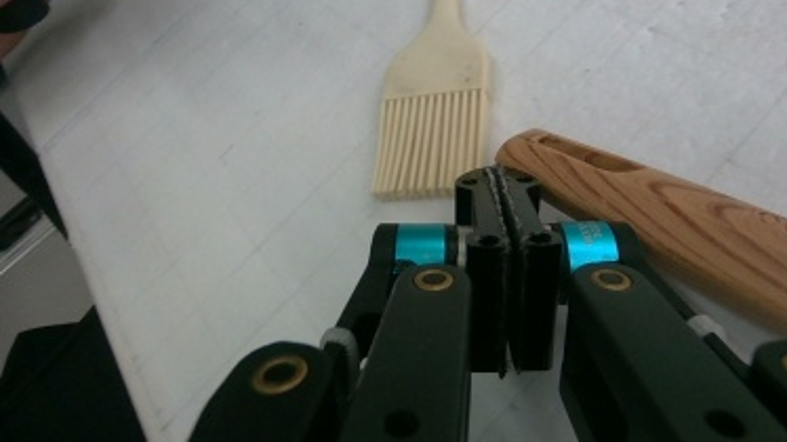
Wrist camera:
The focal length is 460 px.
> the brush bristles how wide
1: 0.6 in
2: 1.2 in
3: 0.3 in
2
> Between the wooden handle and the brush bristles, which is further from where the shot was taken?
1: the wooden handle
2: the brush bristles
2
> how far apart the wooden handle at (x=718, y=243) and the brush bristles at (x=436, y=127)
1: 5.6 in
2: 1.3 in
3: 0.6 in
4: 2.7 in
4
